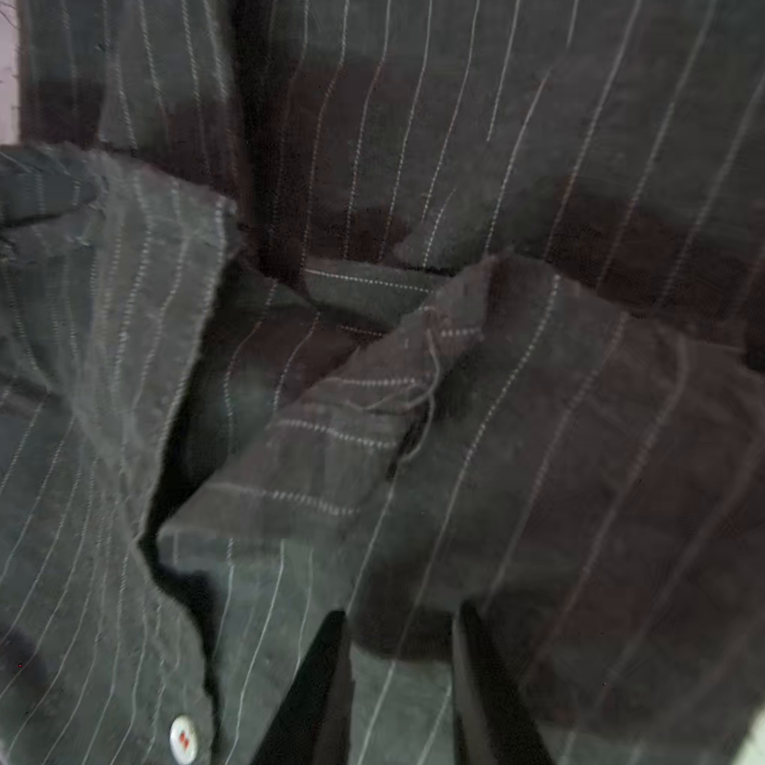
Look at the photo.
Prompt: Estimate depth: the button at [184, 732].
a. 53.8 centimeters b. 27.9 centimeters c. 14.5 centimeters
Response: c

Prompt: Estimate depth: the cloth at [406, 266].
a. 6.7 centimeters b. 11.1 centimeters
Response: b

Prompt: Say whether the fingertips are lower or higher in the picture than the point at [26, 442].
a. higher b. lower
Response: b

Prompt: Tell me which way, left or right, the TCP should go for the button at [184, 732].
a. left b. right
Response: a

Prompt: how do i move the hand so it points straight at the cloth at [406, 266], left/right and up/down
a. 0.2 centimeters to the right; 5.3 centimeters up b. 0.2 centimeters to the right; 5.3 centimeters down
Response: a

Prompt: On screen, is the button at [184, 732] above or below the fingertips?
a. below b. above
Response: a

